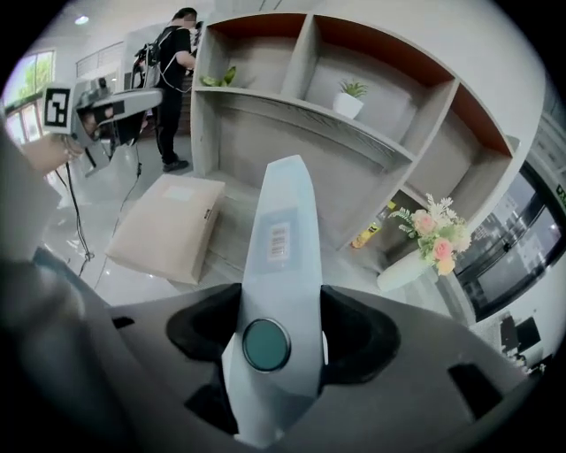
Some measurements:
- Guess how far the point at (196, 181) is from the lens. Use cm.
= 38.4
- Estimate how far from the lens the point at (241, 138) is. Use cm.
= 44.8
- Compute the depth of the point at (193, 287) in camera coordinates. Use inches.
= 9.6
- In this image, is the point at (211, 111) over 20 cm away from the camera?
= Yes.
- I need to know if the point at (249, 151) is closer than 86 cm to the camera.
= Yes.
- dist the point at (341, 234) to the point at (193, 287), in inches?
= 18.6
